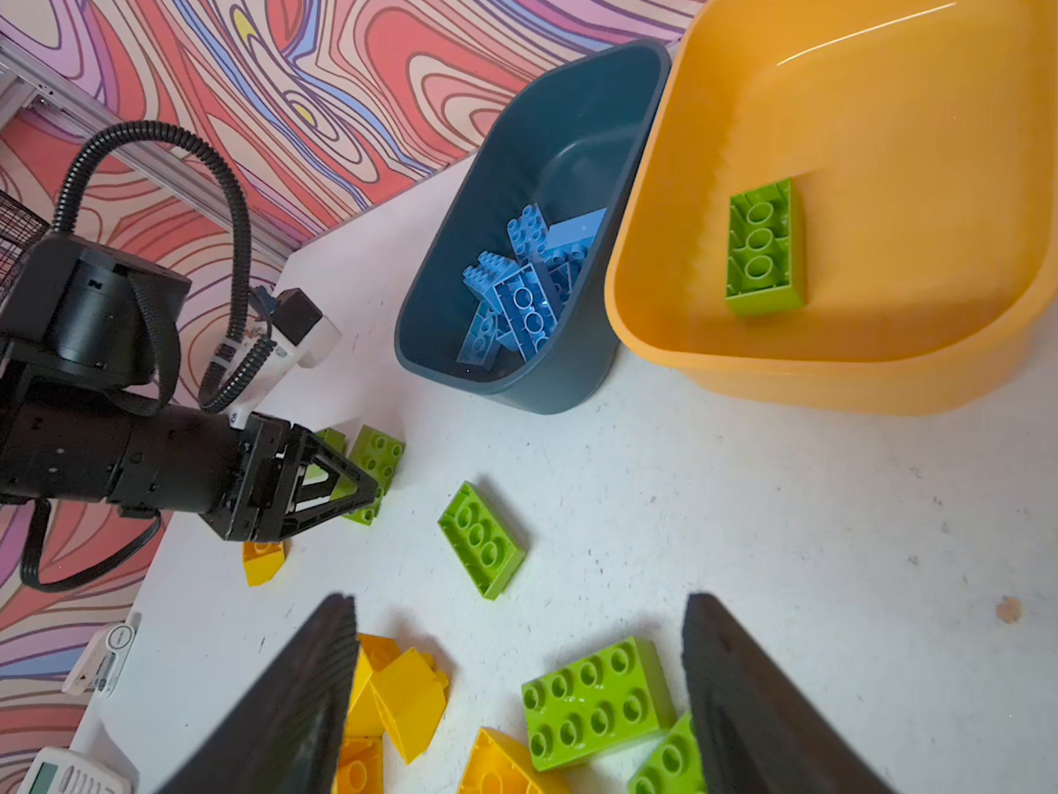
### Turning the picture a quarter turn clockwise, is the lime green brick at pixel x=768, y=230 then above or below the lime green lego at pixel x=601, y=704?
below

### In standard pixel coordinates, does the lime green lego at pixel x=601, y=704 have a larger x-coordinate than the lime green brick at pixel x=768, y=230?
no

